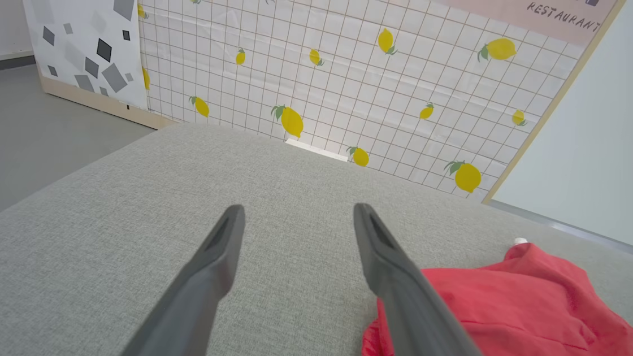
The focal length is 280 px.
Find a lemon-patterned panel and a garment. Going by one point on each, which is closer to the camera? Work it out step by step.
Lemon-patterned panel: pixel (378, 85), depth: about 79.2 cm
Garment: pixel (520, 317), depth: about 16.1 cm
Comparison: 16.1 < 79.2
Closer to the camera: garment
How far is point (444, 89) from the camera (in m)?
0.750
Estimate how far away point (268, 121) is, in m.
0.948
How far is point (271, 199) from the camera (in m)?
0.301
